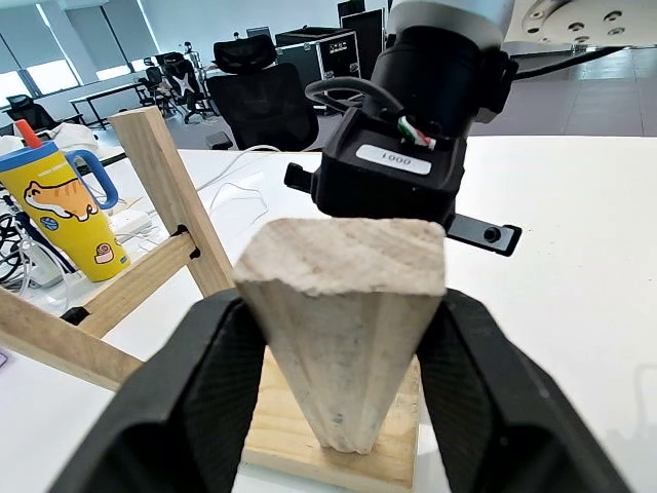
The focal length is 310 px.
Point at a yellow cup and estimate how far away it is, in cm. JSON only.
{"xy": [42, 179], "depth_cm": 41.7}
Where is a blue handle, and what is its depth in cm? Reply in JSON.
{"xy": [92, 161], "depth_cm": 50.6}
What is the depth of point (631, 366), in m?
0.252
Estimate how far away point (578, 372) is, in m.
0.256
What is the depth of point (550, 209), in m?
0.437
